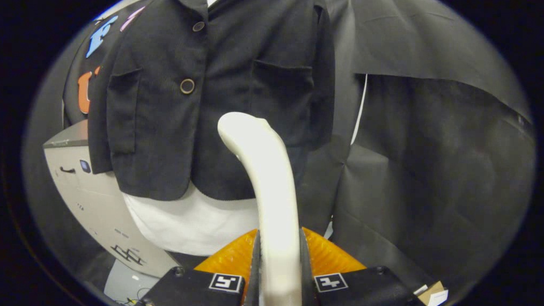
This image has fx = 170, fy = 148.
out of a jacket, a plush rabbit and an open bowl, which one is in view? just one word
jacket
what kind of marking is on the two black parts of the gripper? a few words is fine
black and white square tags
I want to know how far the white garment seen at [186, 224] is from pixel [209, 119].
19.3 centimeters.
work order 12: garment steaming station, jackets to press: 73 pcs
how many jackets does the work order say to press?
the work order says to press 73 pcs.
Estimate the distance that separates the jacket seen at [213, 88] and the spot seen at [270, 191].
15.8 centimeters.
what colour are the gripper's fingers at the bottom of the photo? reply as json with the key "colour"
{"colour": "orange"}
